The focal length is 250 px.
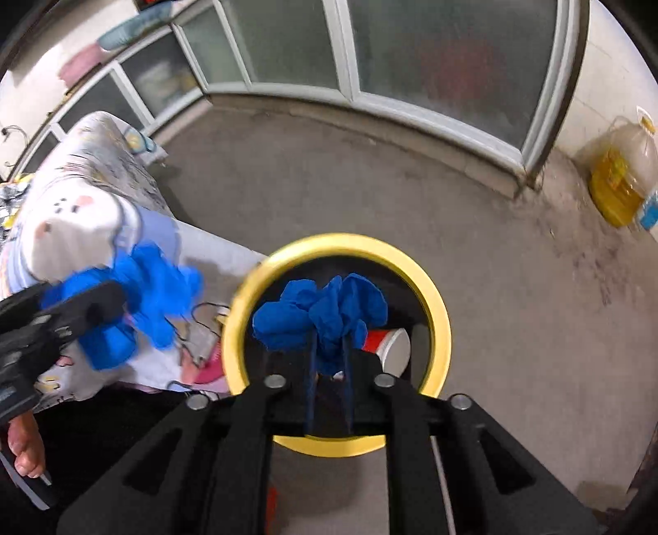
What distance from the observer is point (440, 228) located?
2.038 ft

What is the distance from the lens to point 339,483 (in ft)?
1.298

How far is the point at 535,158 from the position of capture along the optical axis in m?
0.437

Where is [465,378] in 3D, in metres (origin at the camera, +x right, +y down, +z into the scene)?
(0.290, 0.238, 0.448)

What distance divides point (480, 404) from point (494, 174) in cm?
62.5

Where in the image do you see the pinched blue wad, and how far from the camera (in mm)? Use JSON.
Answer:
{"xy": [325, 313], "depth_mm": 117}

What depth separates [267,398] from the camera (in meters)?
0.072

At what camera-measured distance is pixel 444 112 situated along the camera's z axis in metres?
0.572

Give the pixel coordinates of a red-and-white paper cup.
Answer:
(391, 346)

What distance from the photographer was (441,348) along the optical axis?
24.8cm

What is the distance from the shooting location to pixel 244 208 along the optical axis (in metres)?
0.778

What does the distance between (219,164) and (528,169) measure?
1.105 meters

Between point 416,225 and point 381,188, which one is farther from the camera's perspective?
point 381,188

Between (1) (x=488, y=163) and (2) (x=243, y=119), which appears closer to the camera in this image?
(1) (x=488, y=163)

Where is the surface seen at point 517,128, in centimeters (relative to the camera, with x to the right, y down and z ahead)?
(47.8, -35.5, 43.7)

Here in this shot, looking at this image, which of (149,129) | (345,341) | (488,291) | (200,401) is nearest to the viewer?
(200,401)

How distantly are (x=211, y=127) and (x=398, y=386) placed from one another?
1507mm

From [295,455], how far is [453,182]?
0.850 metres

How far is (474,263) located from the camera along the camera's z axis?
560mm
